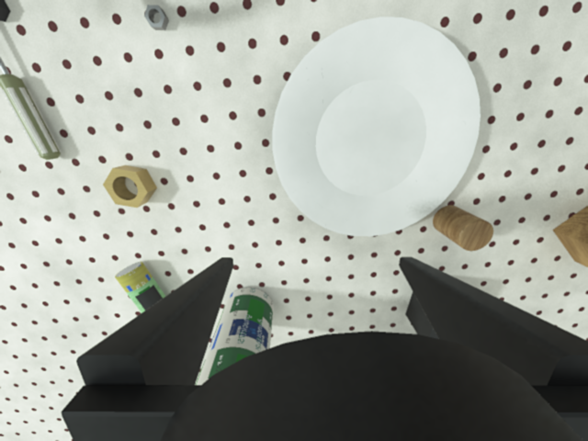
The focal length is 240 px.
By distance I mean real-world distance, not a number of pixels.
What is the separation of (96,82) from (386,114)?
235 mm

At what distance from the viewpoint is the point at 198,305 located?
3.06 inches

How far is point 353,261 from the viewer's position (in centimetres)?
25.6

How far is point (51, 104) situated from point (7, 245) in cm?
15.7

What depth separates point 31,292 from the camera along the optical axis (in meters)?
0.265

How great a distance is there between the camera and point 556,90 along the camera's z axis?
20.0 centimetres

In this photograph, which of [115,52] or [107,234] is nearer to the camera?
[115,52]

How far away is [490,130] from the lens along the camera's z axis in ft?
0.692

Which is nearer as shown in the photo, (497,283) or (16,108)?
(16,108)

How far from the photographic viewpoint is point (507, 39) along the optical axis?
187 mm

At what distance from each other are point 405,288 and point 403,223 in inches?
3.47

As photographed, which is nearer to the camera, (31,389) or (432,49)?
(432,49)

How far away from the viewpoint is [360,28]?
17.1cm

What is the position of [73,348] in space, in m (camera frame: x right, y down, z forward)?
(-0.267, 0.156, 0.295)

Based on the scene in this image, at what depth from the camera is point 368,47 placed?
17.8 centimetres

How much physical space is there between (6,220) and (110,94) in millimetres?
169

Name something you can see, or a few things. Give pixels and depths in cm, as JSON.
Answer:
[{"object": "plate", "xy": [376, 126], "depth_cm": 20.5}, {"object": "screwdriver", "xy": [28, 115], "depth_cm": 19.1}, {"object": "nut", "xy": [121, 189], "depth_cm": 21.8}, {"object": "cylinder", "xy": [463, 228], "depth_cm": 19.9}, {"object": "battery", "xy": [140, 286], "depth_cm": 23.7}]

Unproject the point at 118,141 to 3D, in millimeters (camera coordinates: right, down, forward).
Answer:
(-151, -69, 210)
